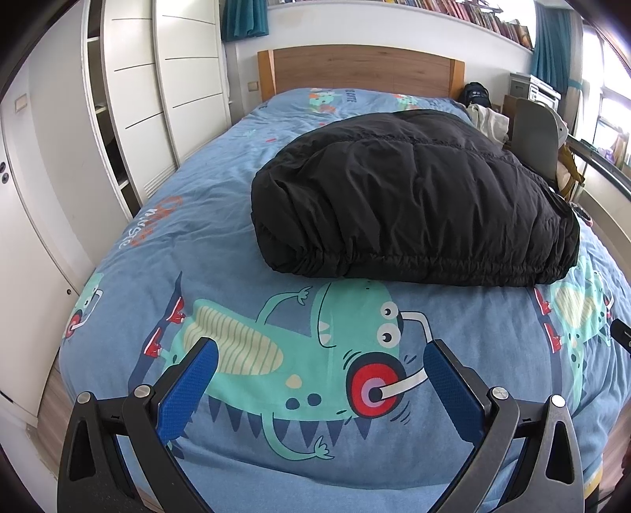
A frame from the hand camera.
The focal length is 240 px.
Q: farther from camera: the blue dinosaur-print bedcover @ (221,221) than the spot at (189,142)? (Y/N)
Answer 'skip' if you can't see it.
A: N.
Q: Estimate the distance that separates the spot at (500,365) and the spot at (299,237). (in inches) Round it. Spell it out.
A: Eleven inches.
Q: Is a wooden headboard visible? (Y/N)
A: Y.
